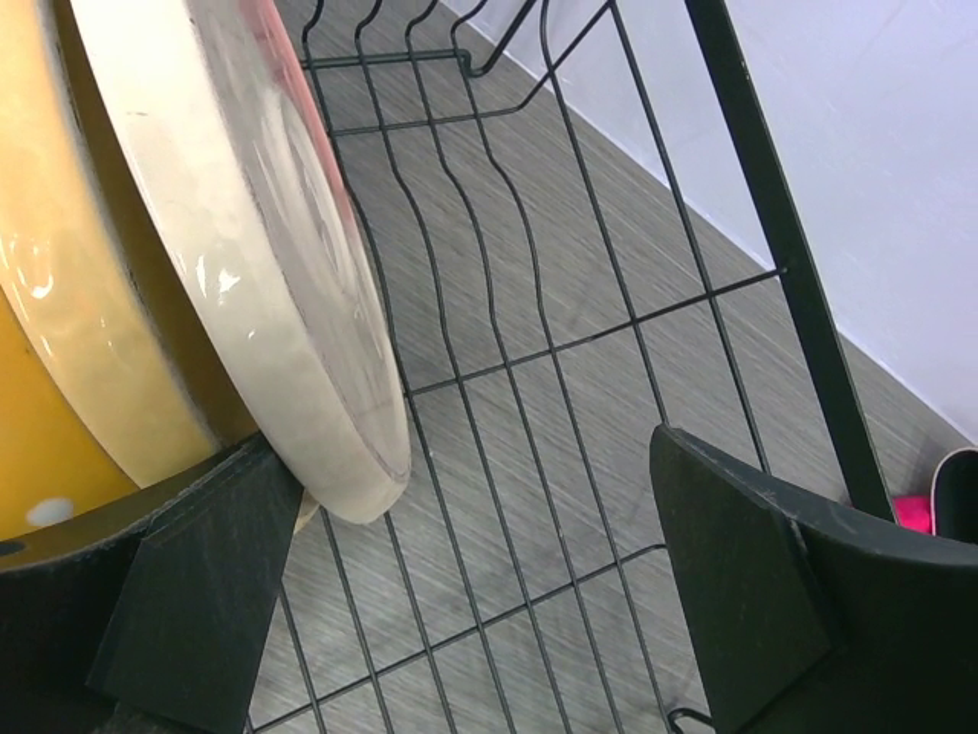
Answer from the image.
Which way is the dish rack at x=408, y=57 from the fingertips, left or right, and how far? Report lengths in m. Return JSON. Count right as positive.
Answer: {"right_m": -0.040}
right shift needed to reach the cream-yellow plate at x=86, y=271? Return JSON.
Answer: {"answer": false}
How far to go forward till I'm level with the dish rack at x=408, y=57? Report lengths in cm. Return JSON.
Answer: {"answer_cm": 26.3}
